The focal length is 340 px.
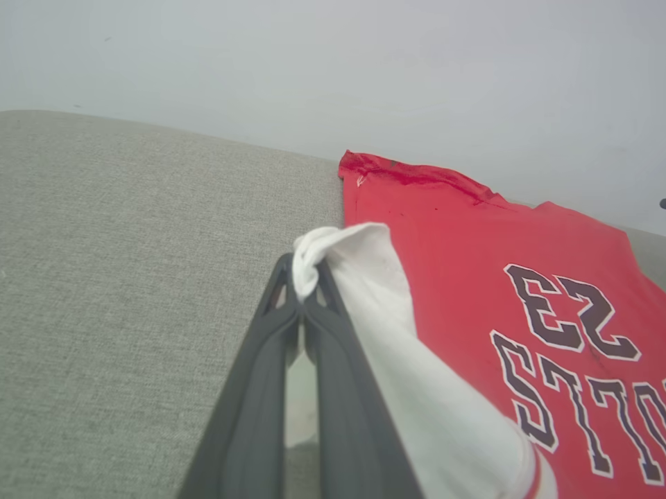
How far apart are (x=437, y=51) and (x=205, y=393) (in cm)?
52.6

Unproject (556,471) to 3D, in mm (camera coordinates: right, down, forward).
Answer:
(113, 113, 175)

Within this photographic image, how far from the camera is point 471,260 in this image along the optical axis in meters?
0.292

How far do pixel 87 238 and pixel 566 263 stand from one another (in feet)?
1.328

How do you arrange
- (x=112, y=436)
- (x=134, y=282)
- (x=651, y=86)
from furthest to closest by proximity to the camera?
(x=651, y=86) → (x=134, y=282) → (x=112, y=436)

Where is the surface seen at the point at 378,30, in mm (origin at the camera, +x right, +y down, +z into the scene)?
(63, -307, 463)

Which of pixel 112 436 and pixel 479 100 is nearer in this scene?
pixel 112 436

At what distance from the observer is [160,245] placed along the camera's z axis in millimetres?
218

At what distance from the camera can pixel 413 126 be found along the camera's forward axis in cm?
55.3

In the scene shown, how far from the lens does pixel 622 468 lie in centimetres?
18.6

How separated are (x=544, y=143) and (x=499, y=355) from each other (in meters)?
0.506

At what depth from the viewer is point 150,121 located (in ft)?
1.715

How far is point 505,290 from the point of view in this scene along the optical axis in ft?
0.896

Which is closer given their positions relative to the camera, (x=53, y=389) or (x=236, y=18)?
(x=53, y=389)

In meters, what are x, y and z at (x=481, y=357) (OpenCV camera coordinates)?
(0.092, 0.067, 0.217)

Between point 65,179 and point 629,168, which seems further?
point 629,168

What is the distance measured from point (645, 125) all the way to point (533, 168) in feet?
0.616

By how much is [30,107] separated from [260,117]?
1.222ft

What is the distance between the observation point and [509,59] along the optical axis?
49.6 centimetres

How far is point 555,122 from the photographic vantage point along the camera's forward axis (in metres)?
0.562

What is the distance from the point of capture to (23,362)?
0.479ft

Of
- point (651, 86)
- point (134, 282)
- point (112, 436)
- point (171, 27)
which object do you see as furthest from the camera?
point (651, 86)

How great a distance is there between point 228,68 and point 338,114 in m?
0.179
